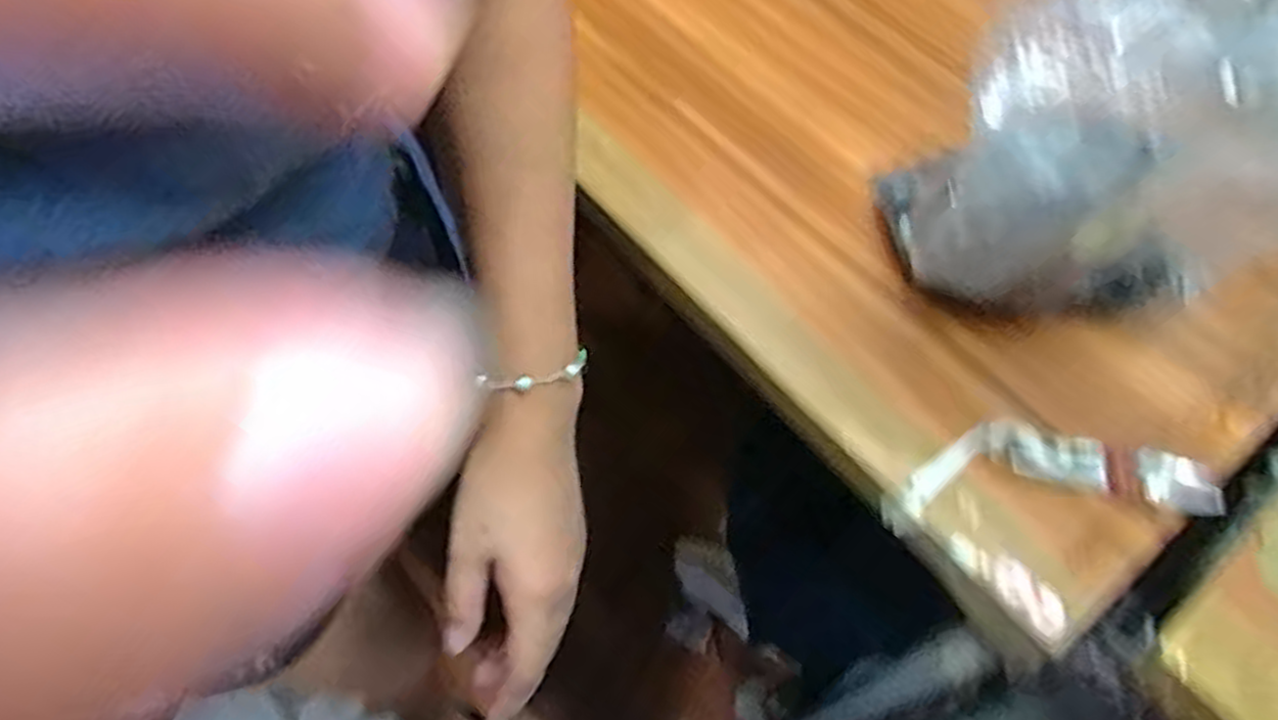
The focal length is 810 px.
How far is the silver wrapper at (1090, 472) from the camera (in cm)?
37.4
